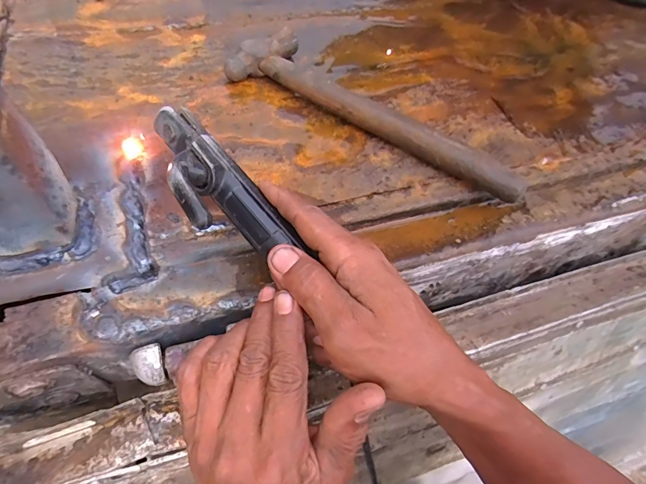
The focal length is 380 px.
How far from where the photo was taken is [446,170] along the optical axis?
32.6 cm

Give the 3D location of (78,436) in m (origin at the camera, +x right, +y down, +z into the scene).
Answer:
(-0.166, 0.132, 0.247)

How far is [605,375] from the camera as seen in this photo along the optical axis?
0.44 metres

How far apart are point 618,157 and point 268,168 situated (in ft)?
1.09

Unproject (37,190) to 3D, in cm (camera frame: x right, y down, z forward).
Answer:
(-15.8, -2.9, 20.1)

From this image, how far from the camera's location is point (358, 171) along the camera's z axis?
0.33m

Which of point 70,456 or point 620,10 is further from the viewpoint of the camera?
point 620,10

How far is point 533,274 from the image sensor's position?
0.39m

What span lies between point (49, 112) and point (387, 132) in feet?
0.98

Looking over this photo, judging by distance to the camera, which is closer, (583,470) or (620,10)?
(583,470)

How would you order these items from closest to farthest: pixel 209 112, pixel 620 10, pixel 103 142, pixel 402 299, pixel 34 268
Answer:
1. pixel 402 299
2. pixel 34 268
3. pixel 103 142
4. pixel 209 112
5. pixel 620 10

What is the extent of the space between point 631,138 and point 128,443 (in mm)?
517

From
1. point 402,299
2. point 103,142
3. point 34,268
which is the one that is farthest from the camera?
point 103,142

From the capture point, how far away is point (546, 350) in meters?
0.34

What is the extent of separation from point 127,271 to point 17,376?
9.2 cm

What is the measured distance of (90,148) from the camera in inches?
11.69

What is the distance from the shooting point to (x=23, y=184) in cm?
19.0

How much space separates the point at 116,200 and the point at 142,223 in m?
0.03

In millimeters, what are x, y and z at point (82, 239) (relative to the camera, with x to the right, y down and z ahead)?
(-161, -2, 244)

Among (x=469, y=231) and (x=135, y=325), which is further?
(x=469, y=231)

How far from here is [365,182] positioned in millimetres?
320

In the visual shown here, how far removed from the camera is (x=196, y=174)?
0.24m

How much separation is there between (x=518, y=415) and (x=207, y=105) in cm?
34.7
